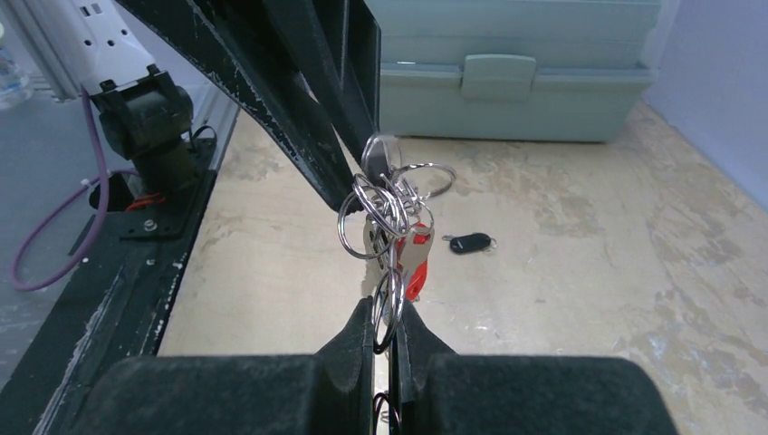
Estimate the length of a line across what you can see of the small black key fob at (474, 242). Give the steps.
Physical size: about 5.2 cm
Edge pixels: (449, 248), (492, 238)
Size in pixels = sqrt((492 - 449)^2 + (248 - 238)^2) = 44 px
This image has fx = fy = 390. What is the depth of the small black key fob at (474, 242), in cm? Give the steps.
Depth = focal length * physical size / size in pixels = 390 * 5.2 / 44 = 46.1 cm
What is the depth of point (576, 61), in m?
0.502
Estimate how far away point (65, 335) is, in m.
0.362
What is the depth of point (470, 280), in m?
0.417
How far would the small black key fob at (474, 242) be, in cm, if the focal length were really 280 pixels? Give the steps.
Depth = focal length * physical size / size in pixels = 280 * 5.2 / 44 = 33.1 cm
